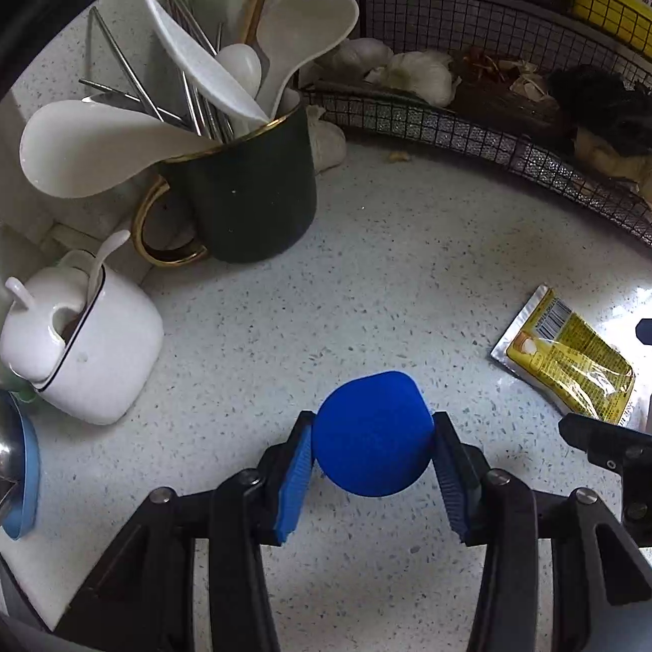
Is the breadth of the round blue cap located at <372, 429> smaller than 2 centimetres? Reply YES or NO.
NO
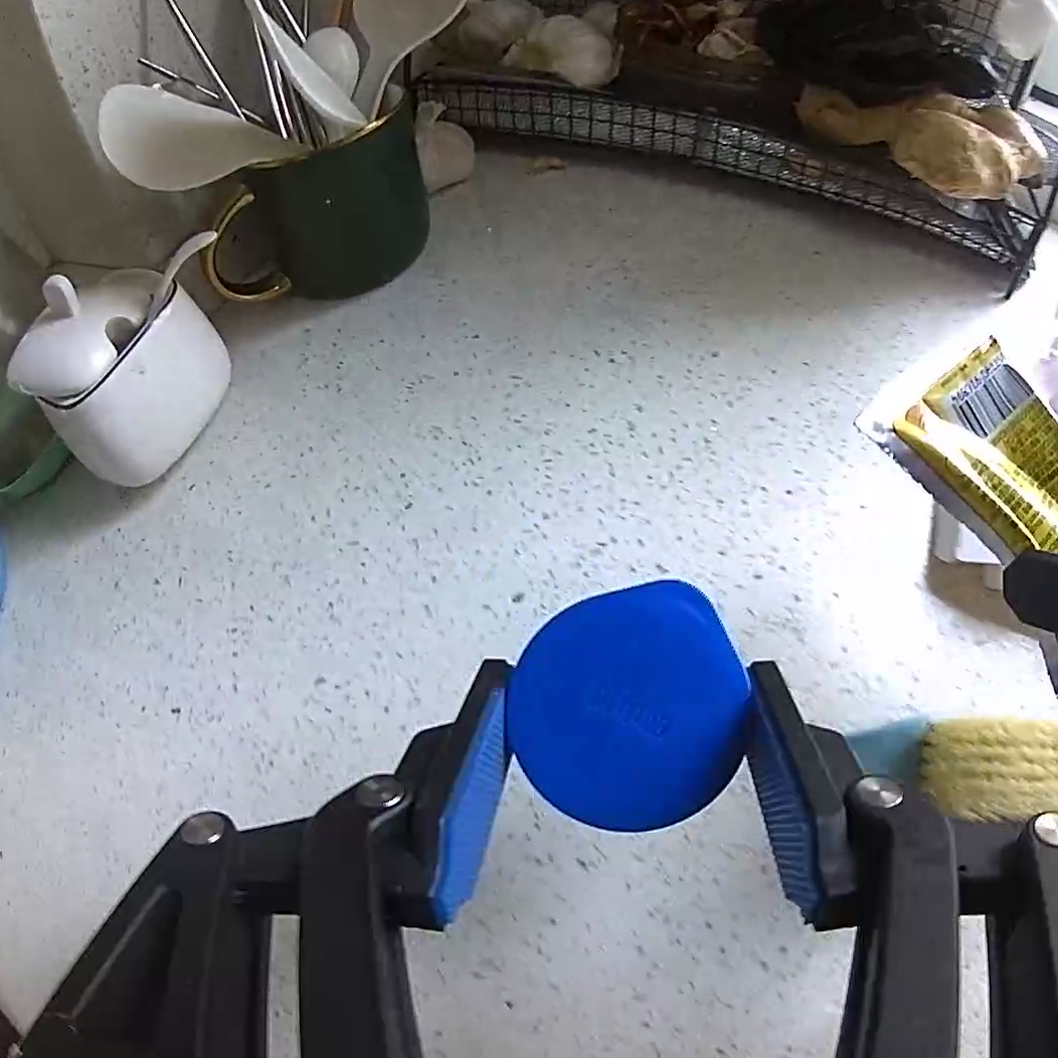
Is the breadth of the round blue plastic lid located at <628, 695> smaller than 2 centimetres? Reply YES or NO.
NO
